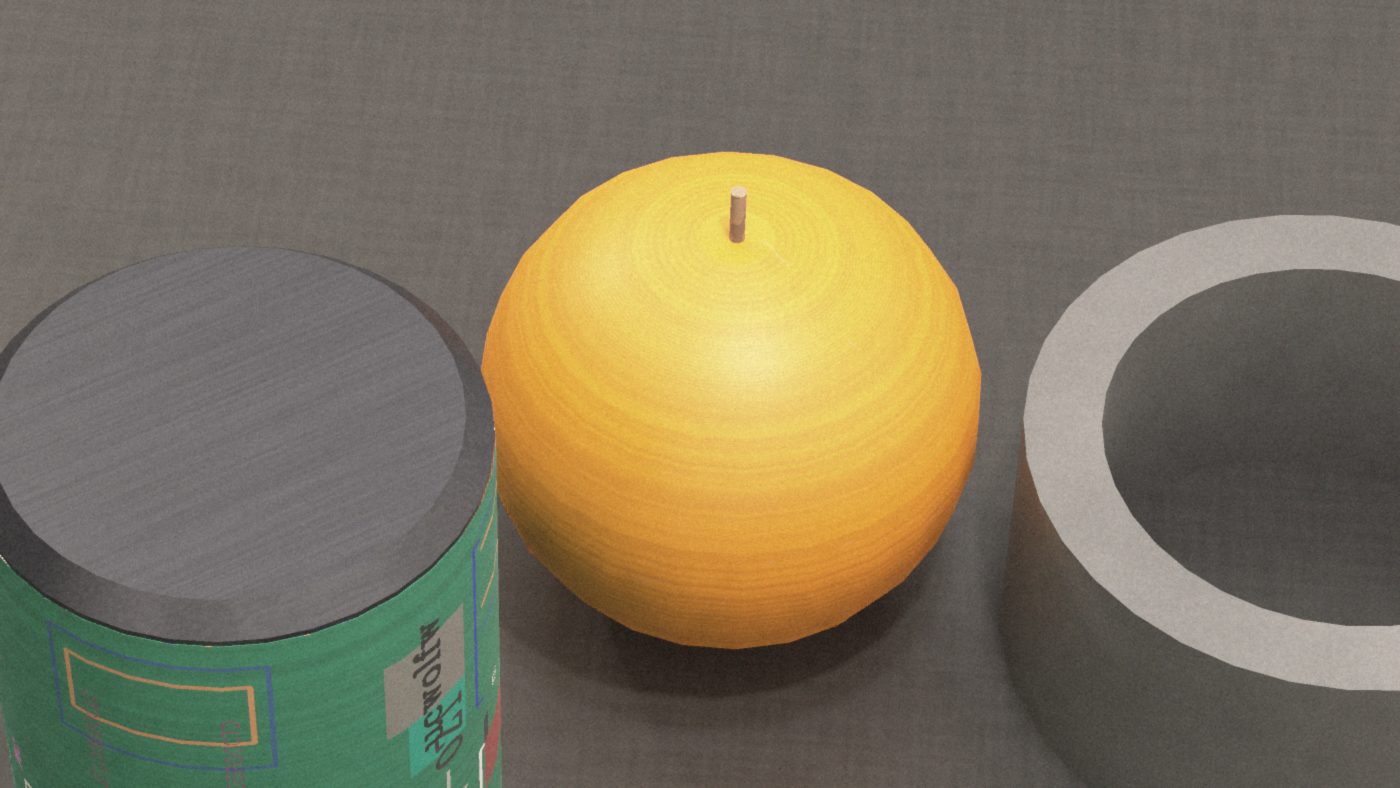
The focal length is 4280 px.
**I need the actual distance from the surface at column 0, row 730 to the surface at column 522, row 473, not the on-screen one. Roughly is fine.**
Approximately 10 cm.

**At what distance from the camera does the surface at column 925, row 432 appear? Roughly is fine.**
67 cm.

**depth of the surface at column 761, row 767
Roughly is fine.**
That's 70 cm.

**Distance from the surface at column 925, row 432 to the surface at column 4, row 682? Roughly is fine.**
I get 15 cm.

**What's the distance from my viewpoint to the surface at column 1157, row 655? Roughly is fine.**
Maybe 66 cm.

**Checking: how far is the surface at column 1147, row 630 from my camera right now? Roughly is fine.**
Roughly 66 cm from the viewpoint.

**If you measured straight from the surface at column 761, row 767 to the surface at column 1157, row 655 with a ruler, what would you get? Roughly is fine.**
It comes to 7 cm.

